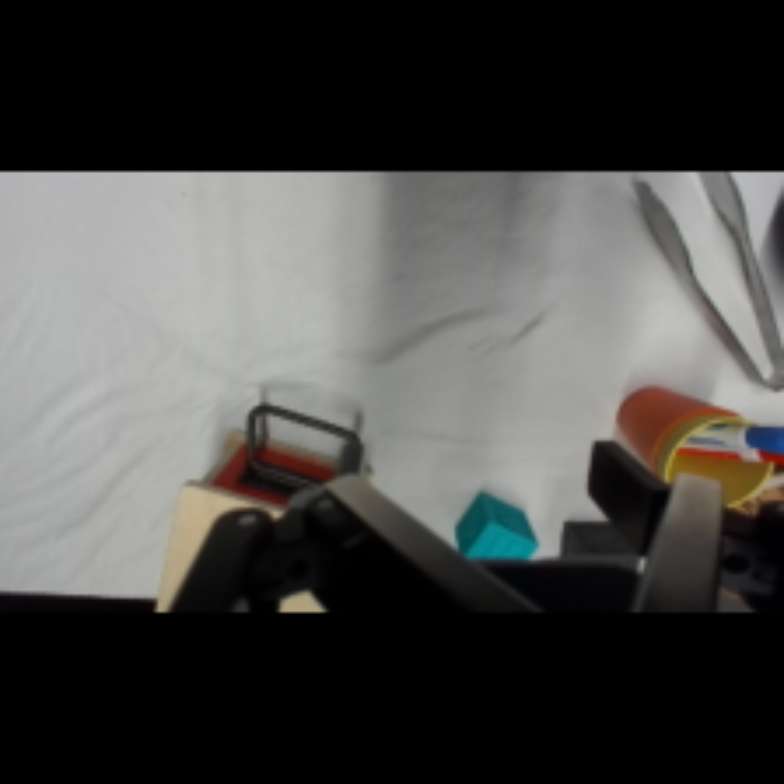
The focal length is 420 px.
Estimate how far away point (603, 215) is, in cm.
36.3
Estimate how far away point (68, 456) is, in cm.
44.2
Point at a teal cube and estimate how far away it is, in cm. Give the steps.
Pixel: (491, 530)
Opposite edges: (460, 526), (530, 526)
Apparent span = 530 - 460 = 70 px
True span ~ 7.0 cm
Distance = focal length * true span / apparent span = 420 * 7.0 / 70 = 42.0 cm
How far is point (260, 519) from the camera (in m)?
0.10
